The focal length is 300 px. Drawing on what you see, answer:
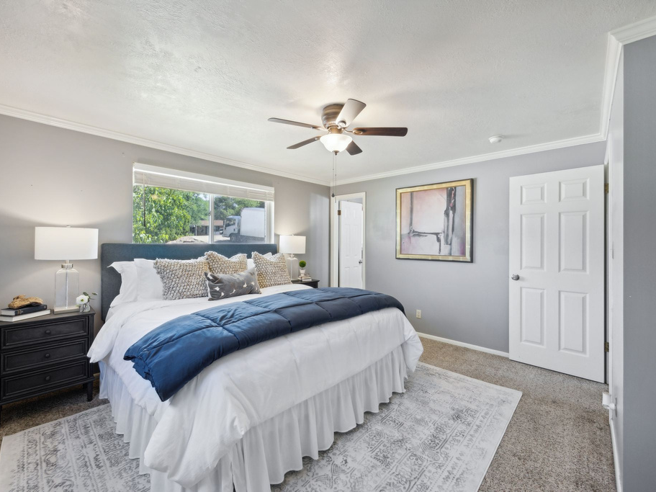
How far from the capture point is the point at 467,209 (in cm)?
383

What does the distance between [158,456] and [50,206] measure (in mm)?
2576

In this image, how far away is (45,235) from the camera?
2.29 meters

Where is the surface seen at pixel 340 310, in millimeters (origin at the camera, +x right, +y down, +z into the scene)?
(94, 475, 2194)

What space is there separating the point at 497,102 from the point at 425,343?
2.95 metres

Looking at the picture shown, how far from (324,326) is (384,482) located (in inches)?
36.0

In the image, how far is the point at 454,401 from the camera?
8.27 ft

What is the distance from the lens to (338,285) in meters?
5.30

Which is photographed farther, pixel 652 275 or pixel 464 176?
pixel 464 176

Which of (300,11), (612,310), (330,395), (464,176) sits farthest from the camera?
(464,176)

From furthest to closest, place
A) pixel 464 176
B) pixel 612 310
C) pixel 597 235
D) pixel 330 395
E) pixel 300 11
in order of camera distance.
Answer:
1. pixel 464 176
2. pixel 597 235
3. pixel 612 310
4. pixel 330 395
5. pixel 300 11

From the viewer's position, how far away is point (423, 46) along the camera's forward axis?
5.51 feet

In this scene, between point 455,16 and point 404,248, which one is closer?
point 455,16

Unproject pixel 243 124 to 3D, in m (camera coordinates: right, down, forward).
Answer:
(-0.80, -1.14, 2.77)

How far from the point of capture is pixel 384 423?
2198 millimetres

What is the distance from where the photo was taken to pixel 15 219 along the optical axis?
2.45 m

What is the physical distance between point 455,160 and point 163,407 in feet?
13.1

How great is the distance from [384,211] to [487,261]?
1.62m

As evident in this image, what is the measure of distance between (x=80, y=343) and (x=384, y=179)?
4.14 metres

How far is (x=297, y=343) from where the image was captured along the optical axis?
1789 mm

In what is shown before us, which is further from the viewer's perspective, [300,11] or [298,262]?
[298,262]

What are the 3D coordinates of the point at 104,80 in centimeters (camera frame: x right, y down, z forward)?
(-154, -114, 200)

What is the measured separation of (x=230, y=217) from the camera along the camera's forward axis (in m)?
4.03
